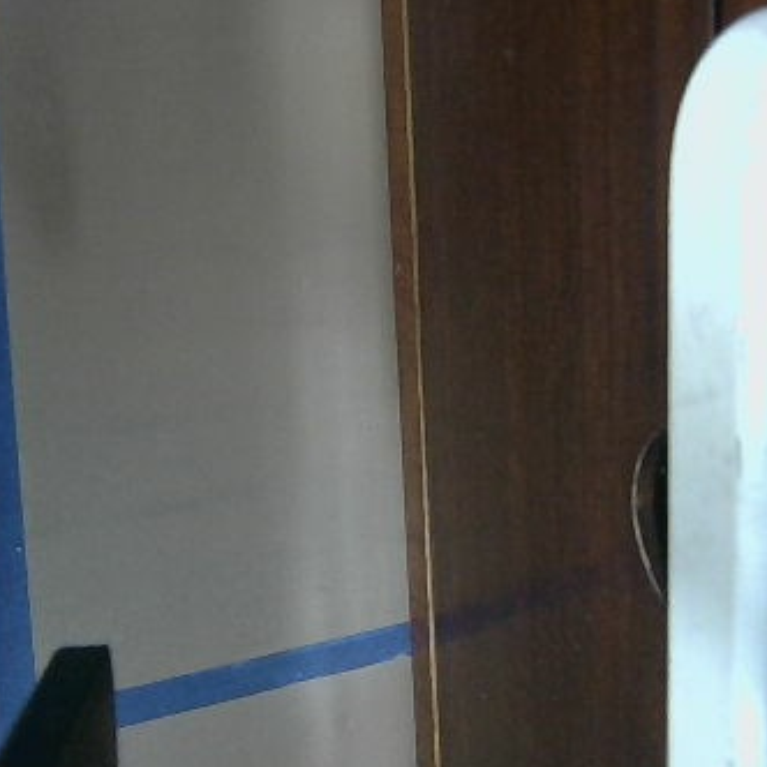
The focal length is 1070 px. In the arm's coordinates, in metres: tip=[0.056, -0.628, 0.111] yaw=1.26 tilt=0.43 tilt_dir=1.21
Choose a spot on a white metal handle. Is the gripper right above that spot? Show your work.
White metal handle: at (735, 414)
Going straight down, the gripper lands at: (205, 458)
Gap right in the picture ≈ 0.014 m
Gap up in the picture ≈ 0.047 m
Picture right, in the arm's axes = (cos(yaw), sin(yaw)) = (cos(1.26), sin(1.26)) = (0.306, 0.952)
Picture up, in the arm's axes = (-sin(yaw), cos(yaw)) = (-0.952, 0.306)
Move = gap right × picture right + gap up × picture up = 0.014 × (0.306, 0.952) + 0.047 × (-0.952, 0.306) = (-0.040, 0.028) m
Goal = tip + move = (0.056, -0.628) + (-0.040, 0.028) = (0.016, -0.600) m
Distance to move = √((-0.040)² + 0.028²) = 0.049 m
Lined up (within 0.02 m)? 0.049 ≥ 0.02, so no
